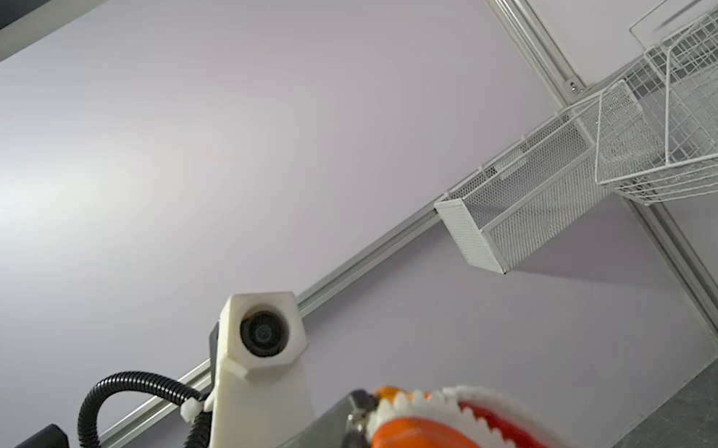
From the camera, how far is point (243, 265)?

73.4 cm.

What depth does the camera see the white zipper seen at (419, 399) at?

11.7 cm.

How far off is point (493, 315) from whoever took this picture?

74.4 cm.

